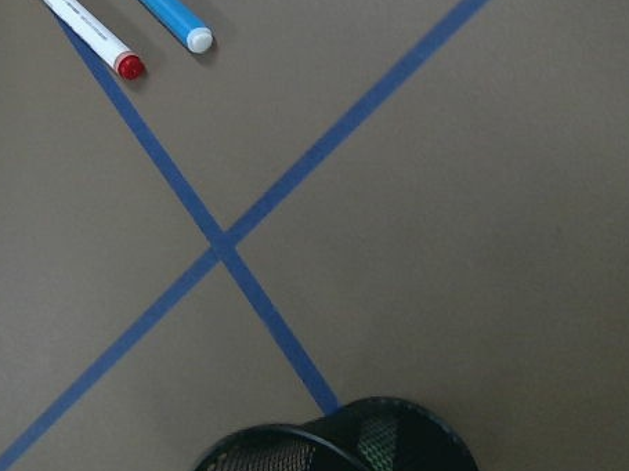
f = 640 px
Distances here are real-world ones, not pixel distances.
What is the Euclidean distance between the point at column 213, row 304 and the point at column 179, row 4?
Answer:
16.8 cm
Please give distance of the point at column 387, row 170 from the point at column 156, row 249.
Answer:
14.0 cm
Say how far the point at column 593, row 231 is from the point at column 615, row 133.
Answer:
4.0 cm
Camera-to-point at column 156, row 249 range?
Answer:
35.5 cm
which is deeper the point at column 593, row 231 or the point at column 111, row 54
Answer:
the point at column 111, row 54
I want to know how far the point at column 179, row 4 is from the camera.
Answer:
35.2 cm
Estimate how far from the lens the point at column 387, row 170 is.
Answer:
29.9 cm
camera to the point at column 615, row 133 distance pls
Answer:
25.8 cm
